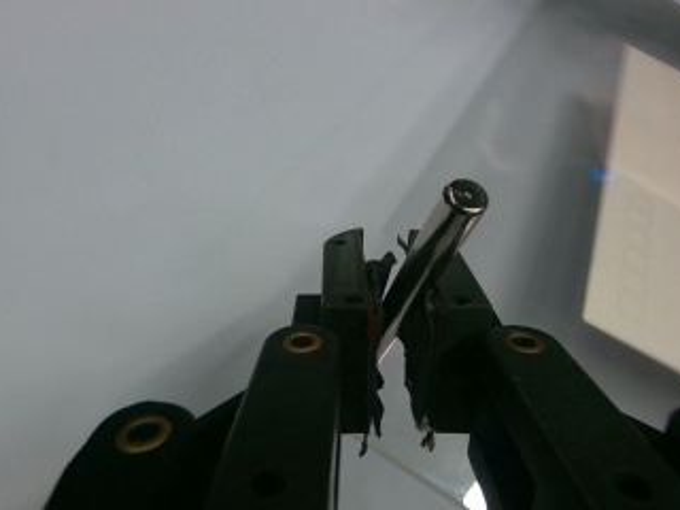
Operator: The point at (x=345, y=219): less than 320 mm from camera?
Robot: Yes
Operator: From where this photo was taken, how far away is the point at (x=566, y=43) in millimetres? A rough figure will do.
Robot: 304
Operator: Need the closer of the point at (x=672, y=194) and the point at (x=279, y=22) to the camera.
Robot: point at (x=672, y=194)
Operator: What depth does the camera see the point at (x=56, y=364) at in millimetres? A rough figure will do.
Robot: 147
Operator: The point at (x=566, y=190) is how far from the camera in millimetres? A rough figure will do.
Robot: 224
Operator: Camera-to-point at (x=581, y=275) range in millimetres? A rough figure will do.
Robot: 195
